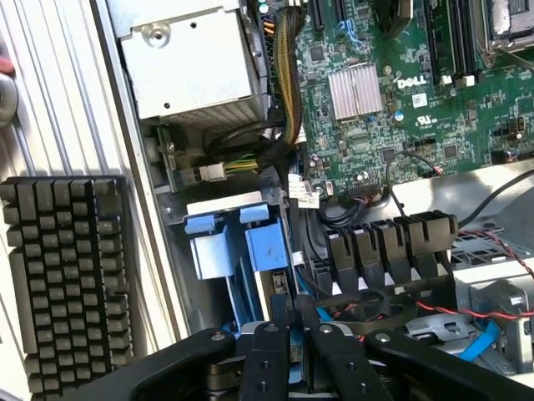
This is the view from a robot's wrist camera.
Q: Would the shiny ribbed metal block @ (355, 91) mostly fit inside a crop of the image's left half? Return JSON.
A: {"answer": "no"}
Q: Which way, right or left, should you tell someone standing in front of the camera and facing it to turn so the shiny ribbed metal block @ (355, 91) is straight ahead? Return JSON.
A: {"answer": "left"}
